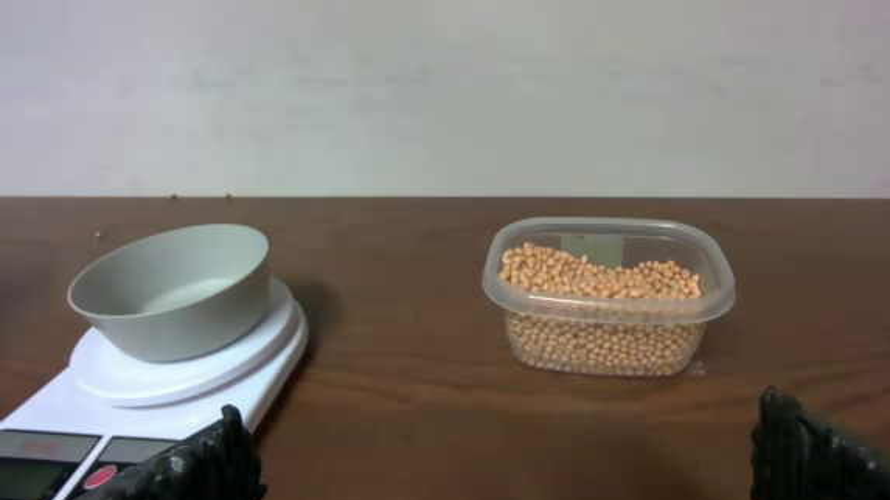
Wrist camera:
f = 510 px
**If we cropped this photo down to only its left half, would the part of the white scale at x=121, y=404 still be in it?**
Yes.

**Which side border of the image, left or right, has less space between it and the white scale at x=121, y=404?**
Left.

